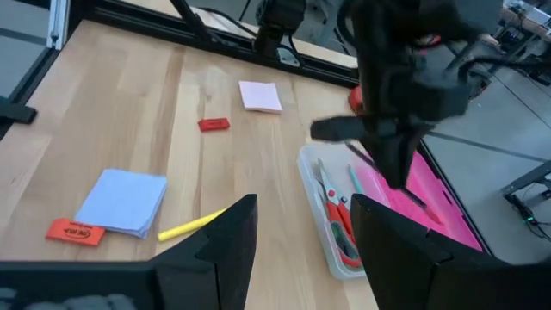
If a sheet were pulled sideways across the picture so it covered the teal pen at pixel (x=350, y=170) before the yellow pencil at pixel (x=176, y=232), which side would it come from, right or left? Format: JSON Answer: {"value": "right"}
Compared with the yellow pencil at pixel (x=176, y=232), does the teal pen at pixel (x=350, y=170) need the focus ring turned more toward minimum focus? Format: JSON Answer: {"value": "no"}
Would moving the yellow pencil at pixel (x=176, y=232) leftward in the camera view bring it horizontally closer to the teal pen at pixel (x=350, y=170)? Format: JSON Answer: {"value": "no"}
